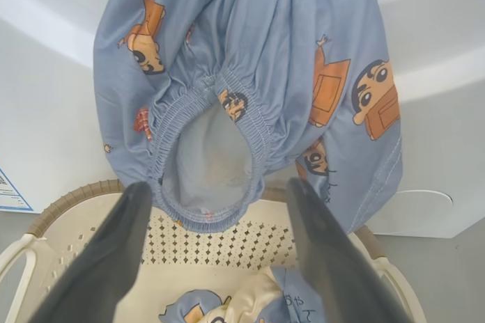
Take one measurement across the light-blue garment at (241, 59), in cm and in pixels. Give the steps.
Real span ≈ 17.2 cm
Edges: (94, 59), (388, 59)
Apparent span = 388 − 94 = 294 px
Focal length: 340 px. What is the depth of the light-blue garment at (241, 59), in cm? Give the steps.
Distance from the camera = focal length × real span ÷ apparent span = 340 × 17.2 ÷ 294 = 19.9 cm
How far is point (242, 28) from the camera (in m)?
0.17
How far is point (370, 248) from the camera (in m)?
0.28
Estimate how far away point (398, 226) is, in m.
0.41
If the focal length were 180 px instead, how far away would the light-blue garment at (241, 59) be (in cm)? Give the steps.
Distance from the camera = focal length × real span ÷ apparent span = 180 × 17.2 ÷ 294 = 10.5 cm
